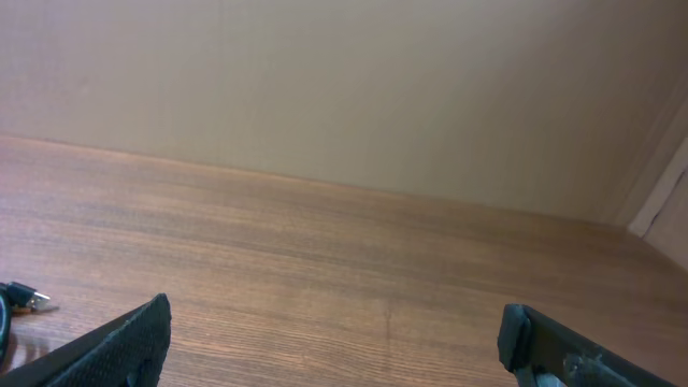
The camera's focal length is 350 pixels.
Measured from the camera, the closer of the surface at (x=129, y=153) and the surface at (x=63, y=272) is the surface at (x=63, y=272).
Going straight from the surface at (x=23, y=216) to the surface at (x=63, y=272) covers 0.138 meters.
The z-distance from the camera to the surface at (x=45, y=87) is 0.585 meters.
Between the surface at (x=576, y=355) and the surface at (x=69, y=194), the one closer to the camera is the surface at (x=576, y=355).
